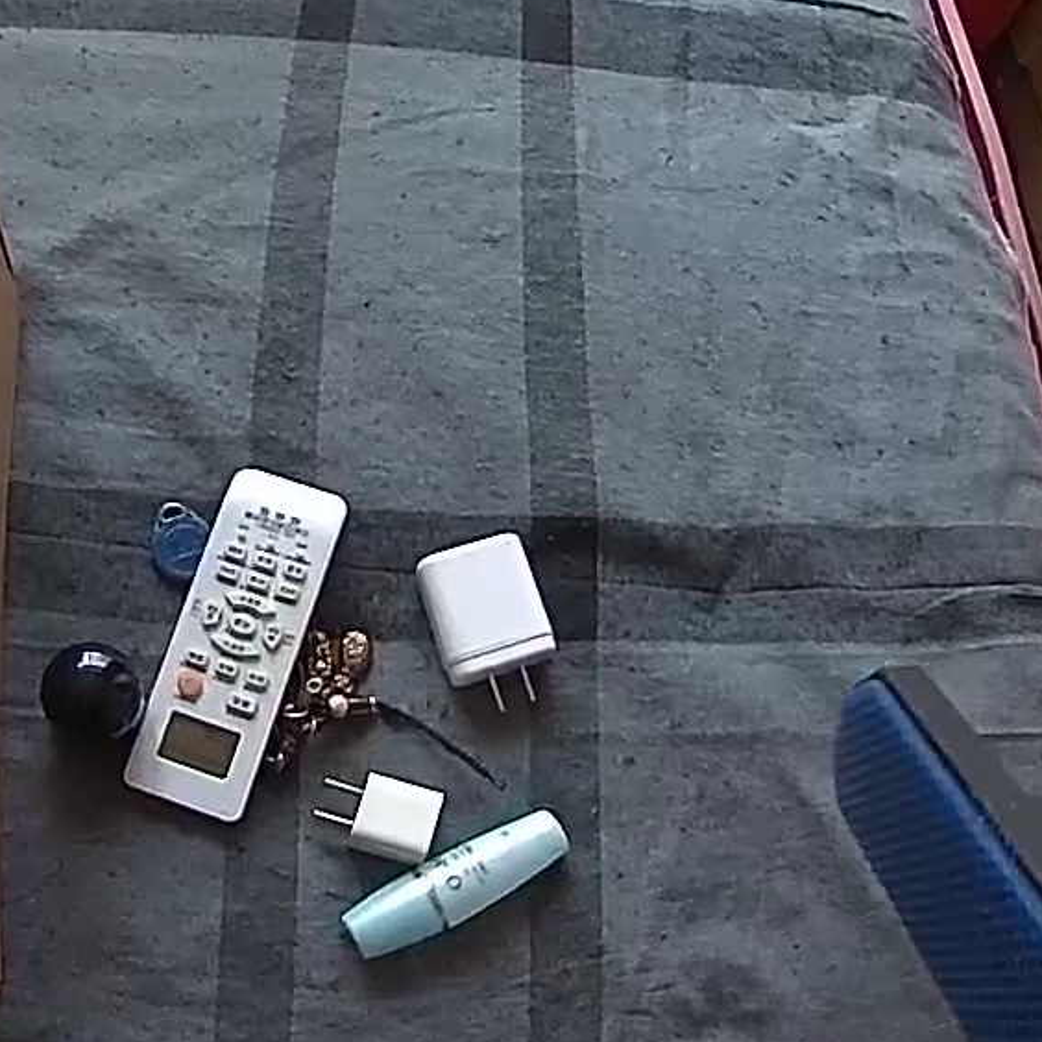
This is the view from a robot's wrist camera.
**Question:** If the white remote slides right in the image, does the sideways gap between it and the teal tube get smaller?
**Answer:** yes

**Question:** If the dark ball is struck on the side facing toward the teal tube, which way does it get knocked from the camera's view, left or right?
**Answer:** left

**Question:** To keep a napkin apart from the dark ball, which side of the photo, right or left, should it be placed on?
**Answer:** right

**Question:** To group a napkin with the white remote, which side of the photo, right or left, should it be placed on?
**Answer:** left

**Question:** Counting pixel rows from the top of the image, which of the teal tube or the dark ball has the lower row index?
**Answer:** the dark ball

